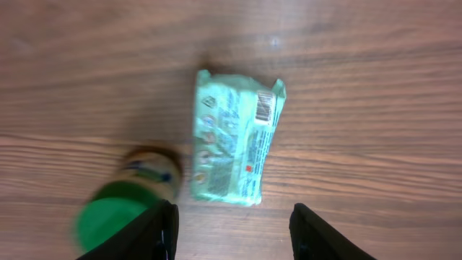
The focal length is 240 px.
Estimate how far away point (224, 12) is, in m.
0.198
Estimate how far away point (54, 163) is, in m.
0.242
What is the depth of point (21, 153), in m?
0.238
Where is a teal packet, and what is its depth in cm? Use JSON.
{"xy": [238, 110], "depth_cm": 20.1}
